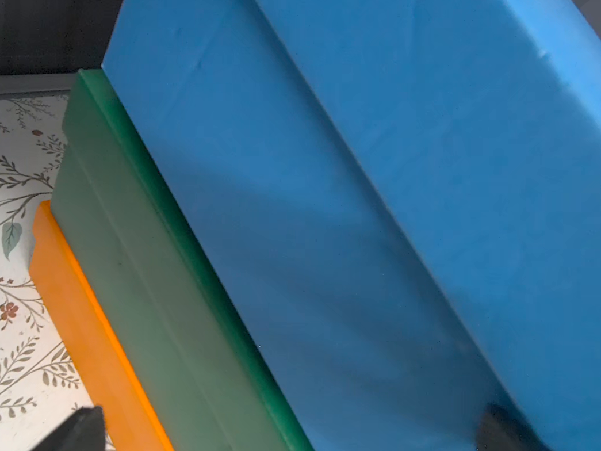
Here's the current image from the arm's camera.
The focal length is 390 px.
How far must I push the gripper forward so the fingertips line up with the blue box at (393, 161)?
Roughly 25mm.
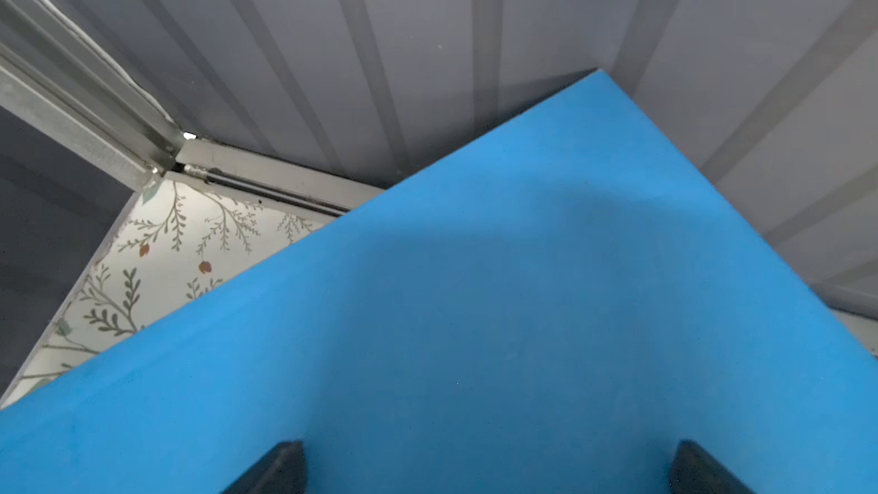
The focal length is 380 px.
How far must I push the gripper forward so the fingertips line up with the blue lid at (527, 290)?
Roughly 38mm.
